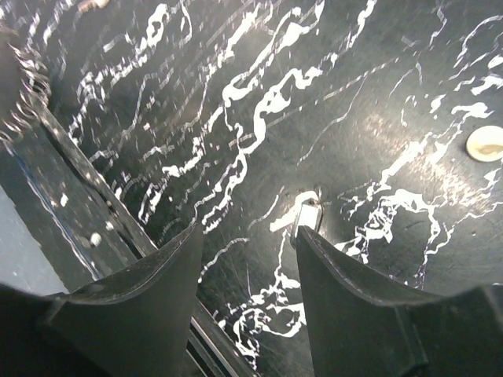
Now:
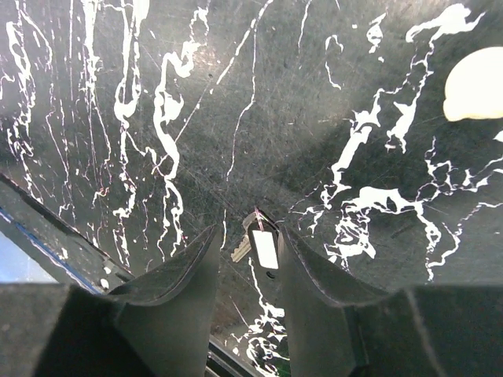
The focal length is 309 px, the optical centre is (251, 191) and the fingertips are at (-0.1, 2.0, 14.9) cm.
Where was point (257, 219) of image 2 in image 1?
[310, 197]
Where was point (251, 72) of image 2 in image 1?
[351, 100]
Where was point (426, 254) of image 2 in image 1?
[427, 243]
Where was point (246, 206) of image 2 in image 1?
[304, 186]
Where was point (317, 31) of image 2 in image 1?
[404, 91]
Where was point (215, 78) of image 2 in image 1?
[323, 95]
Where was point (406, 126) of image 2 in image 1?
[438, 157]
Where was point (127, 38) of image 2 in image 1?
[267, 50]
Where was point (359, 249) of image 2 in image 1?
[381, 234]
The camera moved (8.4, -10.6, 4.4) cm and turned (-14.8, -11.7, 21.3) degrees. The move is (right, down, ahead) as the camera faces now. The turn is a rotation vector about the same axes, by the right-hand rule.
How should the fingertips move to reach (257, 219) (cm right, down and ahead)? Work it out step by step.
In image 1: (310, 197)
Lens distortion: small
Without the rotation = (310, 197) rotated by (14.8, 11.7, -21.3) degrees = (364, 78)
Shift in y = 78 - 219 = -141 px
Pixels from centre = 78 - 191 = -113 px
Depth = (focal length * move down - pixels from centre * move ahead) / shift = (309 * (-10.6) - (-113) * 4.4) / (-141) = (-3275.4 - (-497.2)) / (-141) = -2778.2 / (-141) = 19.7 cm
Right of the camera = (x - centre x) * depth / focal length = (257 - 251) * 19.7 / 309 = 0.4 cm
Down from the camera = (y - centre y) * depth / focal length = (219 - 191) * 19.7 / 309 = 1.8 cm
Offset = (right, down, depth) - fingertips = (0.4, 1.8, 19.7) - (-0.1, 2.0, 14.9) = (0.5, -0.2, 4.8) cm
Between the fingers? no
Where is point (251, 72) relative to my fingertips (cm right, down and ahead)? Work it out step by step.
In image 1: (351, 100)
Lens distortion: small
Without the rotation = (351, 100) rotated by (14.8, 11.7, -21.3) degrees = (378, -61)
Shift in y = -61 - 72 = -133 px
Pixels from centre = -61 - 191 = -252 px
Depth = (focal length * move down - pixels from centre * move ahead) / shift = (309 * (-10.6) - (-252) * 4.4) / (-133) = (-3275.4 - (-1108.8)) / (-133) = -2166.6 / (-133) = 16.3 cm
Right of the camera = (x - centre x) * depth / focal length = (251 - 251) * 16.3 / 309 = 0.0 cm
Down from the camera = (y - centre y) * depth / focal length = (72 - 191) * 16.3 / 309 = -6.3 cm
Offset = (right, down, depth) - fingertips = (0.0, -6.3, 16.3) - (-0.1, 2.0, 14.9) = (0.1, -8.3, 1.4) cm
Between the fingers? no
